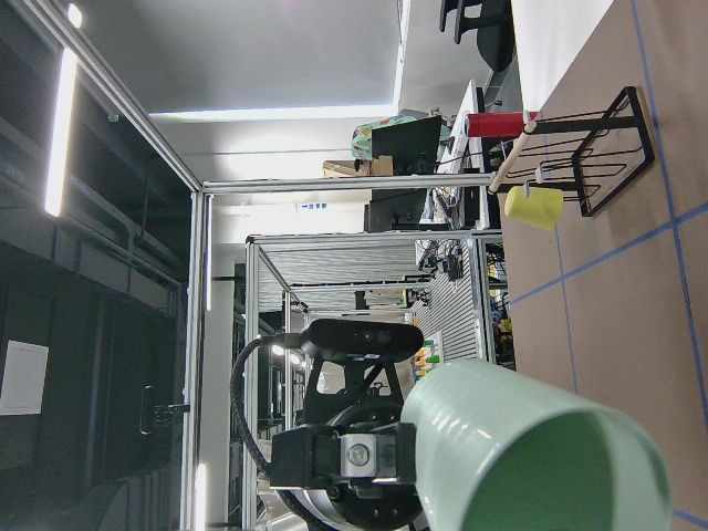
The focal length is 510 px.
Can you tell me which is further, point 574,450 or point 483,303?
point 483,303

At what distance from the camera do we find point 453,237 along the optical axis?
222.0 centimetres

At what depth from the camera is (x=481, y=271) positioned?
2.13 m

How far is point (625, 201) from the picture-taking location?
2.737 feet

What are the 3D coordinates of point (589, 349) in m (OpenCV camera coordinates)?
(0.455, 0.166, 0.989)

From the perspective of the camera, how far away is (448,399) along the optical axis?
0.660ft

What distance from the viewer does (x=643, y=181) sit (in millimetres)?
781

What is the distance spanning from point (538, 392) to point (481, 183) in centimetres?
144.6

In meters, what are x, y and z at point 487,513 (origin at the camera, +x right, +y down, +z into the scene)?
(0.057, 0.107, 0.217)

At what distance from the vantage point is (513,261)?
1451 mm

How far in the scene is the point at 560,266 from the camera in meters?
1.11

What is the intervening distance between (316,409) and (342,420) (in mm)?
56

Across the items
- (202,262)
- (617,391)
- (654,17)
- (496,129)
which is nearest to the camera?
(654,17)

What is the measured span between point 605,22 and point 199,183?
1.13 m

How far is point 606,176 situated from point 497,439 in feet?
2.80

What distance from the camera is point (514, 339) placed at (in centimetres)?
146.8

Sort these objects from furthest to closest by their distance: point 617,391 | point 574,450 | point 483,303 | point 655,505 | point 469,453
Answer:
point 483,303 → point 617,391 → point 574,450 → point 655,505 → point 469,453

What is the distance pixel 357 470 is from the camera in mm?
215

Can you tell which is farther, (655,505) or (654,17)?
(654,17)

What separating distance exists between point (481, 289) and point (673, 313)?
1405 mm

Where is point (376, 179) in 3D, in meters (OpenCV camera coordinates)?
(0.069, -0.257, 1.565)

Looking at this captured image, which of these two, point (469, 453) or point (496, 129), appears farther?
point (496, 129)

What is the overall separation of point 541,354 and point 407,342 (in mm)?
998
